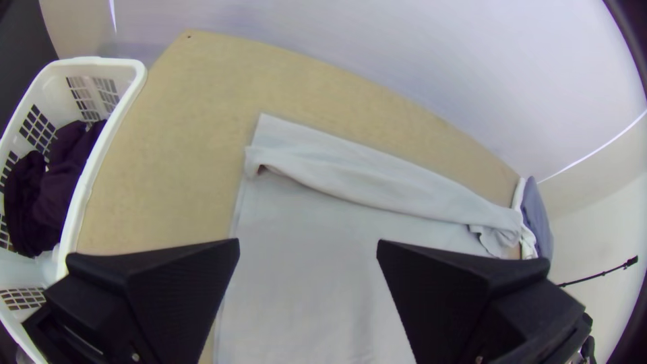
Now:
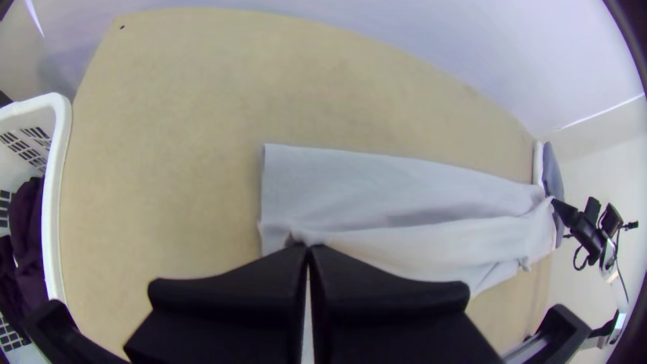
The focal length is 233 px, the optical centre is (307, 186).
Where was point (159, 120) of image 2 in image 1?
[203, 93]
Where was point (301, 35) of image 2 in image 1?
[301, 64]
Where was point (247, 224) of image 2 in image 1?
[239, 156]
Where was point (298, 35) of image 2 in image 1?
[298, 63]
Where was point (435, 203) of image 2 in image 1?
[380, 178]
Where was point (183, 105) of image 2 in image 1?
[219, 89]
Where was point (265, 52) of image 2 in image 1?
[275, 70]
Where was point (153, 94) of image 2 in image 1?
[203, 79]
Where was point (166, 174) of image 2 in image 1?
[200, 120]
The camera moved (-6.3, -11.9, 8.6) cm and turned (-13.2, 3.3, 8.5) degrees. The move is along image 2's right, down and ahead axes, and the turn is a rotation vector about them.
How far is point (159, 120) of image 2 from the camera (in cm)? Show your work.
Same point in image 1: (203, 93)
Lens distortion: too large to triangulate
Estimated depth ~ 16.9 cm
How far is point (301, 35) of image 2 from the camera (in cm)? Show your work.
Same point in image 1: (301, 64)
Lens distortion: too large to triangulate
Estimated depth ~ 23.2 cm
